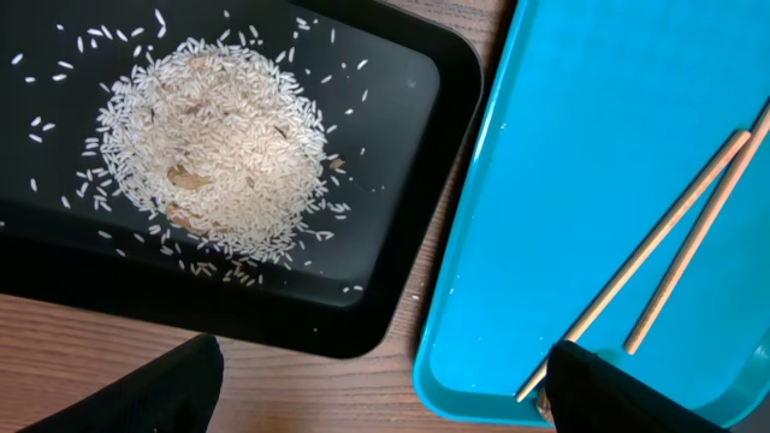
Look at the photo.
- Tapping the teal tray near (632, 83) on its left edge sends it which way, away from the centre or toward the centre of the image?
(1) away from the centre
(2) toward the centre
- (1)
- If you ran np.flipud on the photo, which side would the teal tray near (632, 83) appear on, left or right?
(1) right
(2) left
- (1)
